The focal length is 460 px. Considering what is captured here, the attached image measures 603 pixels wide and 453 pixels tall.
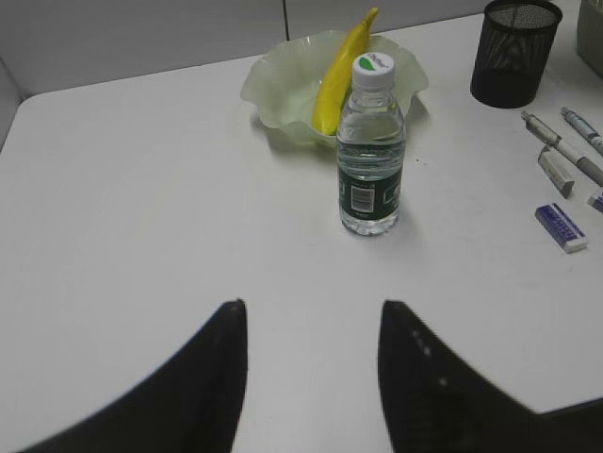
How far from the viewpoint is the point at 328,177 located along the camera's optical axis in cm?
51.3

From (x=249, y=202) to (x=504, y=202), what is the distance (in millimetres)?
261

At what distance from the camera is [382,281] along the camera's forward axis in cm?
41.5

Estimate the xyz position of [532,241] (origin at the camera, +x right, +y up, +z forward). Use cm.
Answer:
(21.4, -3.1, 43.2)

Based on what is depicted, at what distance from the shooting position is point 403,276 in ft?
1.368

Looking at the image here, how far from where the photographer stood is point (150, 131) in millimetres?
598

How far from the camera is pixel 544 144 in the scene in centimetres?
52.0

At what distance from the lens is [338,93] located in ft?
1.819

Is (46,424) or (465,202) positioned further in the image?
(465,202)

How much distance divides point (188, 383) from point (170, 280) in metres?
0.373

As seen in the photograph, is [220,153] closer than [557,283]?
No

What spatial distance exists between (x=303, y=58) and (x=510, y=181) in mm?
302

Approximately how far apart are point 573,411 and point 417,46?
520 mm

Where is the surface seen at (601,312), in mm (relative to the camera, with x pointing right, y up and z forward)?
(243, -85, 379)

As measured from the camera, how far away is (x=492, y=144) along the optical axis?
0.526m

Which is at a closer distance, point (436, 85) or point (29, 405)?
point (29, 405)

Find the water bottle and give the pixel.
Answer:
[369, 152]

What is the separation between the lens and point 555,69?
616mm
